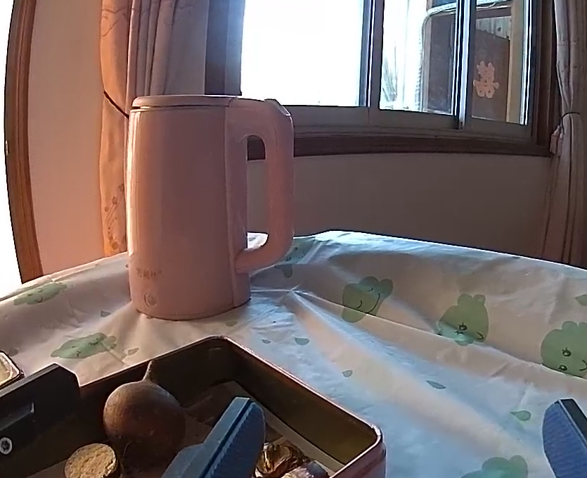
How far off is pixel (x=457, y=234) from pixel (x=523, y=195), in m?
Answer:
0.531 meters.
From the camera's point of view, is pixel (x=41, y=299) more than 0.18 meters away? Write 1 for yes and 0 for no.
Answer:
1
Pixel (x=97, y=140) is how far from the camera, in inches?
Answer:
38.5 inches.
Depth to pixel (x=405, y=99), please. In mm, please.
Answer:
1613 millimeters.
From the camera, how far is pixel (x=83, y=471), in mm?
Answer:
179 millimeters.
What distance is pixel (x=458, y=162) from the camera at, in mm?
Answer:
1658 millimeters.
